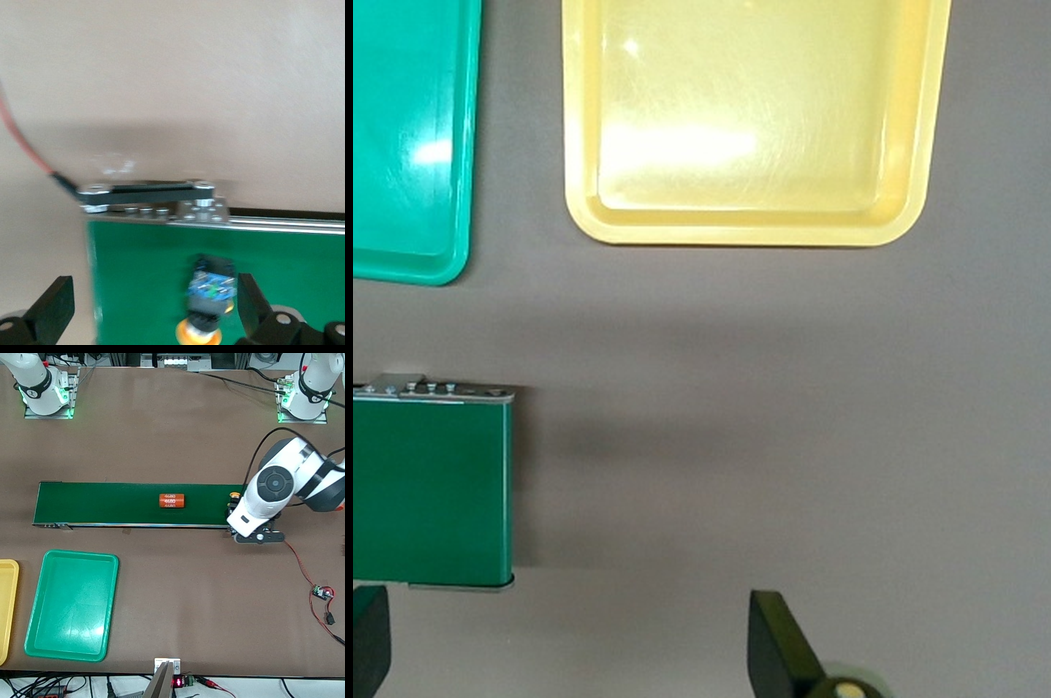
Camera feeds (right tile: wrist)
Q1. What is the lateral distance, with direction, from the gripper tips to the yellow tray at pixel column 746, row 119?
A) right 11.2 centimeters B) left 11.2 centimeters
A1. A

Q2. In the image, to point at the yellow tray at pixel column 746, row 119, up or down for the end effector?
A) down B) up
A2. B

Q3. How far off is the yellow tray at pixel column 746, row 119 from whoever took this picture?
A) 45.8 centimeters B) 25.7 centimeters
A3. A

